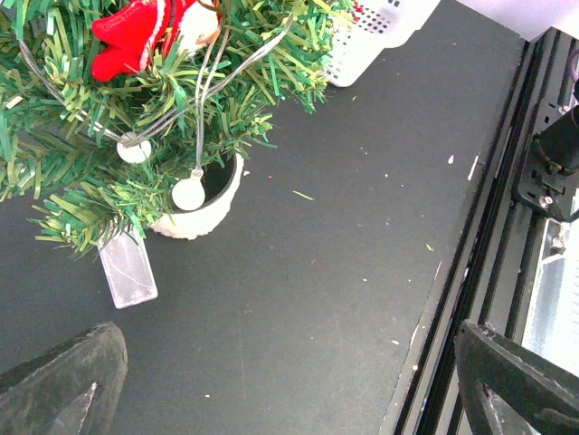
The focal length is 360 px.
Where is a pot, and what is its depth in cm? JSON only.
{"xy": [197, 222], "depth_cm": 30.2}
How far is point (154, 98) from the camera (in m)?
0.141
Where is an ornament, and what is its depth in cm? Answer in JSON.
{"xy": [187, 194], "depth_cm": 17.3}
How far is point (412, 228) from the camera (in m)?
0.385
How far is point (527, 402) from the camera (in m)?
0.066
